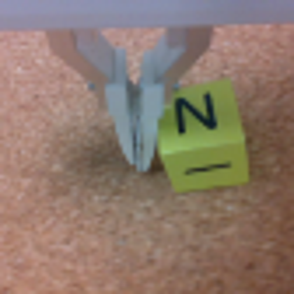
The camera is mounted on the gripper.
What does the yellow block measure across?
Around 3.6 centimeters

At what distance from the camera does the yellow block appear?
Around 15.8 centimeters

